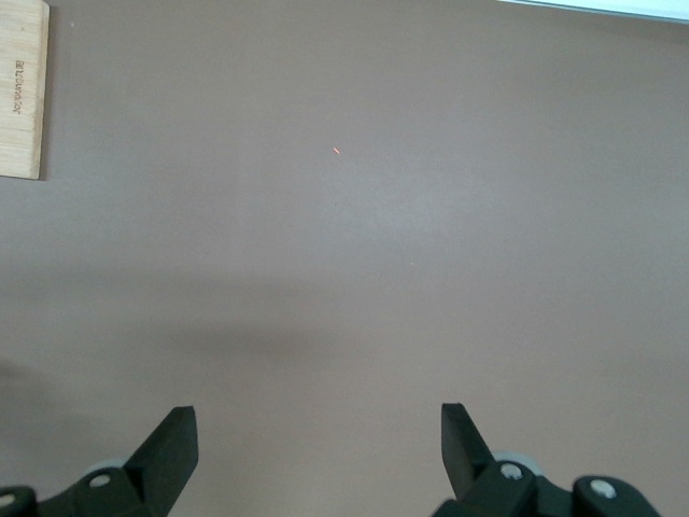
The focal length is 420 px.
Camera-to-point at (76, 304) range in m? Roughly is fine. 0.60 metres
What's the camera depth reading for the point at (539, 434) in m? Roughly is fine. 0.63 metres
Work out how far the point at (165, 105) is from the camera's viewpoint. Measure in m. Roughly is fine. 0.58 metres
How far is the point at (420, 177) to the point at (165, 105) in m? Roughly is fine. 0.37 metres
